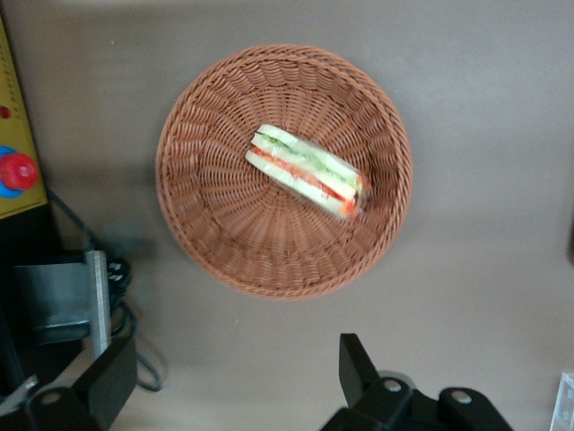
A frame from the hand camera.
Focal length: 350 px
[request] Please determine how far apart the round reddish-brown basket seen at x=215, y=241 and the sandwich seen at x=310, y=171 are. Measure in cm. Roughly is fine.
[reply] 17
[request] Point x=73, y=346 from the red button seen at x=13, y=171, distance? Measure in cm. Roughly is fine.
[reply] 27
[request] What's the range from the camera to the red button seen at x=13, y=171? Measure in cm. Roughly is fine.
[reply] 38
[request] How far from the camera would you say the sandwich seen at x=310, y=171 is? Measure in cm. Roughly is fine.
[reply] 35
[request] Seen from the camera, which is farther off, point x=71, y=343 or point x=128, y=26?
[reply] point x=71, y=343
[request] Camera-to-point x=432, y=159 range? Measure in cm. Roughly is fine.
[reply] 44
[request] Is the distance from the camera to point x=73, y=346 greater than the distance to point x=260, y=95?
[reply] yes
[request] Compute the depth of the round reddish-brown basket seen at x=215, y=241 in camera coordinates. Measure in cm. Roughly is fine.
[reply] 45
